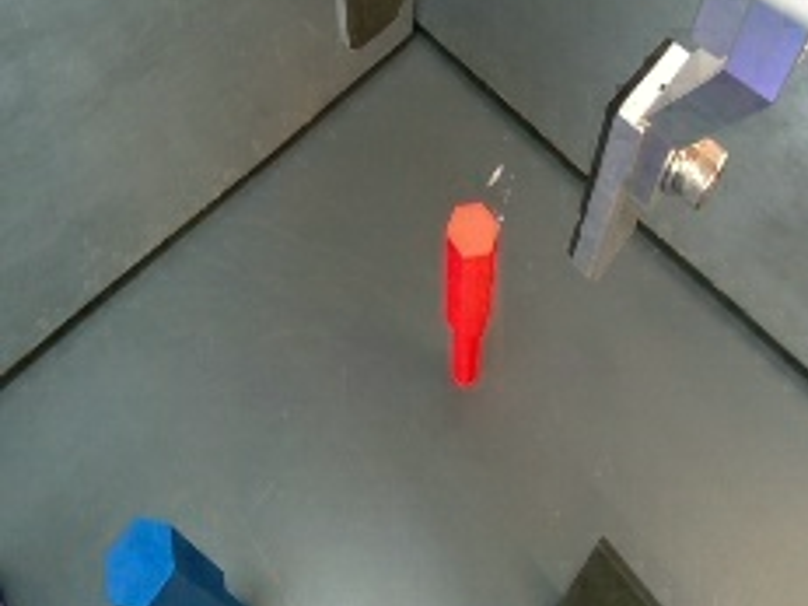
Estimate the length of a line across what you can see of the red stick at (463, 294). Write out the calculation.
True size ≈ 2.2 cm
Edges: (445, 294), (494, 294)
Apparent size = 494 − 445 = 49 px
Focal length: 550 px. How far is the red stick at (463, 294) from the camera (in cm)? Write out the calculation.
Distance from the camera = focal length × true size ÷ apparent size = 550 × 2.2 ÷ 49 = 24.7 cm
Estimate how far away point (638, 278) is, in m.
0.339
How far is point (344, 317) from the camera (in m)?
0.328
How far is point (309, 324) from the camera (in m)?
0.326
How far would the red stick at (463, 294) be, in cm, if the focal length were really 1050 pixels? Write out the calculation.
Distance from the camera = focal length × true size ÷ apparent size = 1050 × 2.2 ÷ 49 = 47.1 cm
